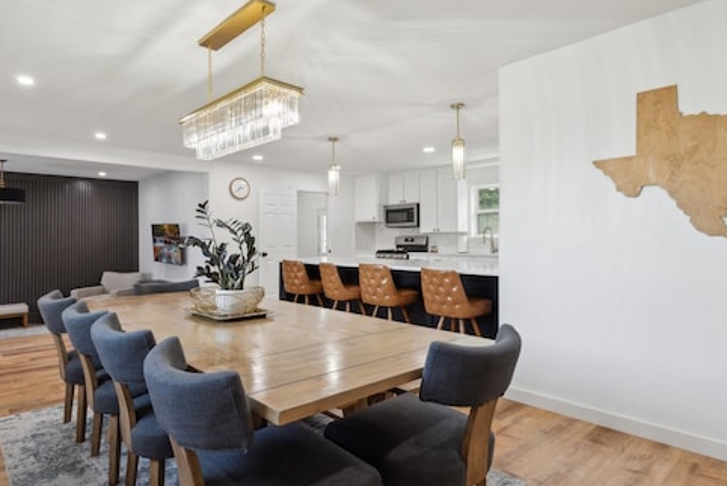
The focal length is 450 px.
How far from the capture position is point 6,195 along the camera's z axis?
5937 mm

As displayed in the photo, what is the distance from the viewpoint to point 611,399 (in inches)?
111

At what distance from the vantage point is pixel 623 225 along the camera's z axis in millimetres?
2739

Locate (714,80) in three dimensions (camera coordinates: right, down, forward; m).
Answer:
(1.85, -0.86, 2.42)

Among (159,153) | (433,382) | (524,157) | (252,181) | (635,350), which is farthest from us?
(252,181)

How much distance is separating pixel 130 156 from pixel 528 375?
18.0 feet

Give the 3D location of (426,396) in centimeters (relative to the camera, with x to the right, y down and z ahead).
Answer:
(19, 48, 141)

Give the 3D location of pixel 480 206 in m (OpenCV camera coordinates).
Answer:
(1.83, -0.59, 7.12)

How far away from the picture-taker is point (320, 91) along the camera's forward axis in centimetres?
374

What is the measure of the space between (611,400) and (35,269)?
8081mm

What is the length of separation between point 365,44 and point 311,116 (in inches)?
70.1

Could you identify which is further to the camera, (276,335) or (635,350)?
(635,350)

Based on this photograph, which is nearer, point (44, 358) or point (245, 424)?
point (245, 424)

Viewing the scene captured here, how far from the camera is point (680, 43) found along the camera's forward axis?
2520 millimetres

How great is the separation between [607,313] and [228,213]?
18.2 ft

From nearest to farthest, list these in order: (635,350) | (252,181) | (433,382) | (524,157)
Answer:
(433,382) < (635,350) < (524,157) < (252,181)

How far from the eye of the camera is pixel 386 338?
1968 millimetres

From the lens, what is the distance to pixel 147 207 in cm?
796

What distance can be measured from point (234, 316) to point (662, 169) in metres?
2.54

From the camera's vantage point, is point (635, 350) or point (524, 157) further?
point (524, 157)

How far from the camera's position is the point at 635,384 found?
271 centimetres

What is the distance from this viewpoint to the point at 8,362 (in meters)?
4.20

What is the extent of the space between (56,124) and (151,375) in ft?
15.3
